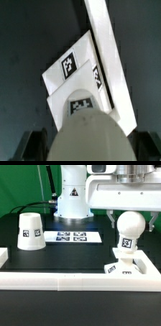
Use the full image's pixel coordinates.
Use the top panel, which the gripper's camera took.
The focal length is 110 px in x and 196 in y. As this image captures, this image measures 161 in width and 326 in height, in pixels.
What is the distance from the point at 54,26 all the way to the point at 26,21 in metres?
0.043

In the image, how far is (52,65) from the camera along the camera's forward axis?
0.177m

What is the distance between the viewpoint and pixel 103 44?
0.155 m

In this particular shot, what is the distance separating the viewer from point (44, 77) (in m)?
0.177

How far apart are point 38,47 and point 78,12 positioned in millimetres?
70

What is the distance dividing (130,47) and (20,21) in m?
0.177

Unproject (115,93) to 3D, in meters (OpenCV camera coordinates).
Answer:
(0.049, 0.011, 0.165)

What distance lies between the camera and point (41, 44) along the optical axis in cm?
18.2

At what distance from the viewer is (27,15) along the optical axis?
17.6cm

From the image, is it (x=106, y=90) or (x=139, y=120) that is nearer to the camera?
(x=106, y=90)

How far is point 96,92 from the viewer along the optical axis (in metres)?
0.130

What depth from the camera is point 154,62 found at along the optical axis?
0.194m

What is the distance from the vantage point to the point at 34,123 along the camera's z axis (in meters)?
0.195

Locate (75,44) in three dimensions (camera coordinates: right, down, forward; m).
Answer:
(-0.010, -0.030, 0.174)

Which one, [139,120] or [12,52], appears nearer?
[12,52]

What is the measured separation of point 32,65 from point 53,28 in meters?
0.047

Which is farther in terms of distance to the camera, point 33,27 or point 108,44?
point 33,27

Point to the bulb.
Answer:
[86, 133]
